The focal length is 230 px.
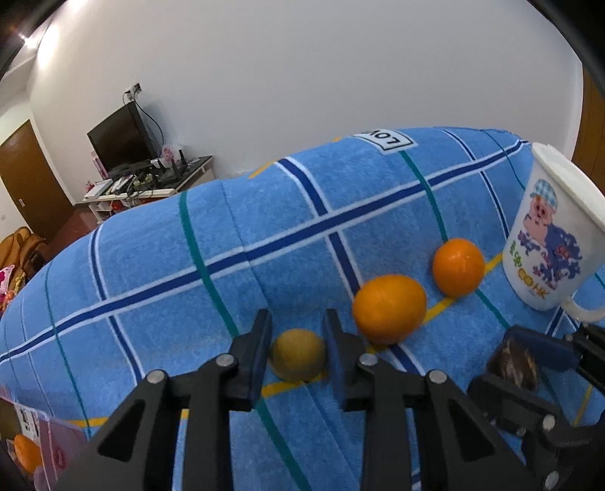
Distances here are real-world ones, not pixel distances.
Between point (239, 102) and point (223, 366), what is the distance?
1215 millimetres

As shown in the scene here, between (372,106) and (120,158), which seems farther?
(120,158)

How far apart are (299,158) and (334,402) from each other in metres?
0.157

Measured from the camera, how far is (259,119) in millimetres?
993

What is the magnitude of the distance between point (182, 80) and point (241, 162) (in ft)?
2.079

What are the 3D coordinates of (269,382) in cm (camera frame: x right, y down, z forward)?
(-1.5, 7.0, 11.7)

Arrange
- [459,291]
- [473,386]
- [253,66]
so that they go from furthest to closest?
[253,66], [459,291], [473,386]

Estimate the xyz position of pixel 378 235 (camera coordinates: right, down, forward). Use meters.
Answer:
(0.050, -0.014, 0.134)

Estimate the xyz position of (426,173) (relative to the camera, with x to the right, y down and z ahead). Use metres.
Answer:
(0.095, -0.062, 0.142)

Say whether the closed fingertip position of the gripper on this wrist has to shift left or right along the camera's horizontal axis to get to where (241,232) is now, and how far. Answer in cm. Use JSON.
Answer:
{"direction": "left", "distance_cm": 3.1}

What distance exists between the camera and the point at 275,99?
894 millimetres

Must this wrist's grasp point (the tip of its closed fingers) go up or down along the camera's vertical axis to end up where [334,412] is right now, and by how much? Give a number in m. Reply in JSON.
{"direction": "down", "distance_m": 0.045}

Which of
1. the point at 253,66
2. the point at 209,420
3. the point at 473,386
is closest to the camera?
the point at 209,420

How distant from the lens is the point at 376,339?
0.363 ft

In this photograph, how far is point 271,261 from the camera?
0.129 metres

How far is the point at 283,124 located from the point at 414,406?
1.165 m

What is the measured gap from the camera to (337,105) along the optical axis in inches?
32.97

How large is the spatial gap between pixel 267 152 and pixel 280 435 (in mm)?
1241

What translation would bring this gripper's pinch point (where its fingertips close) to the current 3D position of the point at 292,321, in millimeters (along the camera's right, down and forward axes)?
(-2, 2, 2)

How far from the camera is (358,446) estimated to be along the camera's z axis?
0.085 metres

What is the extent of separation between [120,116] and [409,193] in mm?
1710

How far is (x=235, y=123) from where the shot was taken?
1.041 m

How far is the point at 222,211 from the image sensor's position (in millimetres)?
134

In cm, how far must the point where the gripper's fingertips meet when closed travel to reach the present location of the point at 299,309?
0.6

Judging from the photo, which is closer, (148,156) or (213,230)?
(213,230)

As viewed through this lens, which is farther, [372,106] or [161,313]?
[372,106]

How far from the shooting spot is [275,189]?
13.7 cm
